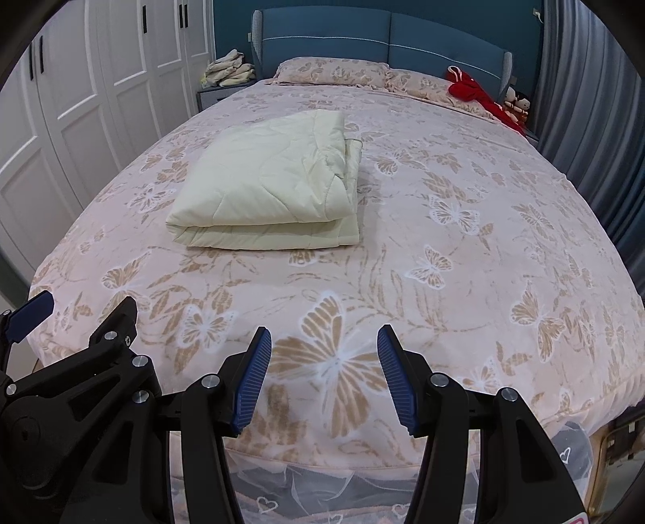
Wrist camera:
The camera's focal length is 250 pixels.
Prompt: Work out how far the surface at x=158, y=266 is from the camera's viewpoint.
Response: 30.4 cm

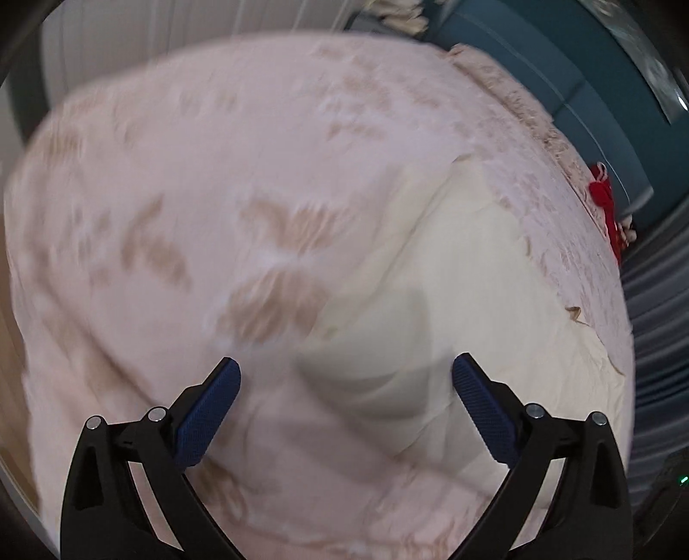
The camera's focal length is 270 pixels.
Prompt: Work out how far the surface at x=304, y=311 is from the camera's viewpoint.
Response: 15.9 cm

